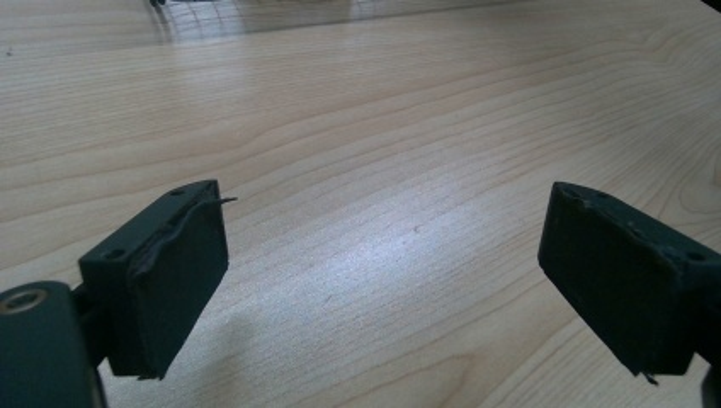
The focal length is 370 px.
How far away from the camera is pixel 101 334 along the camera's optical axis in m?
0.064

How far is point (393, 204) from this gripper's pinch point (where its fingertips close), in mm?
58

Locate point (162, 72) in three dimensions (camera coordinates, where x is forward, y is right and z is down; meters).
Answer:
(0.183, -0.099, -0.066)

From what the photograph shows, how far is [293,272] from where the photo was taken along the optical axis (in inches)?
5.59

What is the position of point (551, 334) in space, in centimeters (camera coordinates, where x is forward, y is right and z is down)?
(15.0, 7.8, 5.3)

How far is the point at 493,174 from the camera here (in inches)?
7.61

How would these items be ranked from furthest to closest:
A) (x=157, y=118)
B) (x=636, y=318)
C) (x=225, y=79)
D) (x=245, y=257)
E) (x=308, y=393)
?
(x=225, y=79) > (x=157, y=118) > (x=245, y=257) > (x=308, y=393) > (x=636, y=318)

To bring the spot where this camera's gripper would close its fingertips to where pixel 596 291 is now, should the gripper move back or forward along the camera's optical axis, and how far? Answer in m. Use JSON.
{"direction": "back", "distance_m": 0.031}

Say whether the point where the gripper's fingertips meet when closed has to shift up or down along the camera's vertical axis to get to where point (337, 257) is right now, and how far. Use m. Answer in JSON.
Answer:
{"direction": "down", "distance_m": 0.019}

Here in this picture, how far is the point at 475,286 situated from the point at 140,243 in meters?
0.127

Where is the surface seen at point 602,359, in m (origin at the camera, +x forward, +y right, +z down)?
(0.148, 0.098, 0.063)

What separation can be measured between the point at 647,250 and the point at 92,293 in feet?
0.326

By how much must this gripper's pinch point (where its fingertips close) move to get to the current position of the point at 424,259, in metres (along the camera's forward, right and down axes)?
(0.045, 0.017, 0.021)

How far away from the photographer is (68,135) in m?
0.154

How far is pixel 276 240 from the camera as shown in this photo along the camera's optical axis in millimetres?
148

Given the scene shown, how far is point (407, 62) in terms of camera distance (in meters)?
0.231

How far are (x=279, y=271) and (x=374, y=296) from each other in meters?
0.038

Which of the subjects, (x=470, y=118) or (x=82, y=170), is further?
(x=470, y=118)

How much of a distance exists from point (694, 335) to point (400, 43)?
22.0 centimetres

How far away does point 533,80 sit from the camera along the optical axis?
0.251 metres

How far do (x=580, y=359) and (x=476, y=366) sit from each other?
0.046 m

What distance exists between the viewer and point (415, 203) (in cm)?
17.2

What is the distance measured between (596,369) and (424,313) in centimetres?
7.3

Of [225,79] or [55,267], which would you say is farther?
[225,79]

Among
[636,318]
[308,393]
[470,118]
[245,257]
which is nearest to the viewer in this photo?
[636,318]

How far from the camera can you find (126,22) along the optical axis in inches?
7.76
